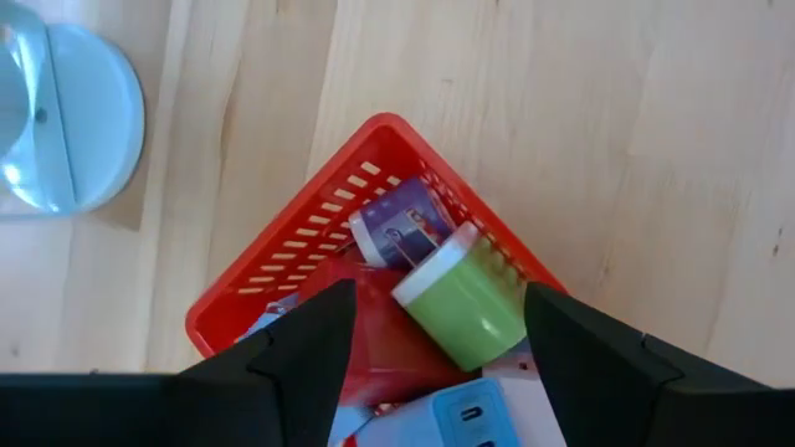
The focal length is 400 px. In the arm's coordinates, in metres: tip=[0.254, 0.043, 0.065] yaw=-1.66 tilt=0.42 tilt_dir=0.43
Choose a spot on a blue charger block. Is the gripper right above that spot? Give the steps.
Blue charger block: pixel (460, 416)
Spot straight below the gripper: (446, 288)
Gap right in the image ≈ 0.004 m
Gap up in the image ≈ -0.043 m
Image right, in the arm's axes = (cos(yaw), sin(yaw)) = (cos(-1.66), sin(-1.66)) = (-0.089, -0.996)
Image up, in the arm's axes = (-sin(yaw), cos(yaw)) = (0.996, -0.089)
Move = gap right · image right + gap up · image up = 0.004 · (-0.089, -0.996) + (-0.043) · (0.996, -0.089) = (-0.043, 0.000) m
Goal = tip + move = (0.254, 0.043) + (-0.043, 0.000) = (0.211, 0.043) m
Distance to move = √((-0.043)² + 0.000²) = 0.043 m
Lined up (within 0.02 m)? 0.043 ≥ 0.02, so no
